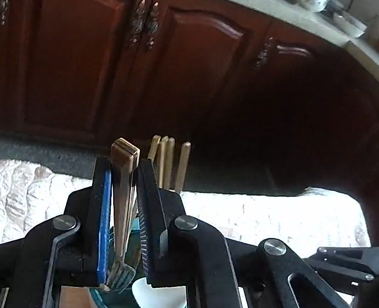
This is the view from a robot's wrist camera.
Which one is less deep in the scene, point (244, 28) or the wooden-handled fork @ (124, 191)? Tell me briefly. The wooden-handled fork @ (124, 191).
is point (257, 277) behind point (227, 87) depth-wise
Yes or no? no
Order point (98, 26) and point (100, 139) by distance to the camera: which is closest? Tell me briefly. The nearer one is point (98, 26).
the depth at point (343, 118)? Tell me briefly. Close to 1018 mm.
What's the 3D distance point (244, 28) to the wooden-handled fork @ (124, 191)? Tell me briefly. I'd say 857 mm.
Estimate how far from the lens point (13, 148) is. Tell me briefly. Roughly 983 mm from the viewpoint.
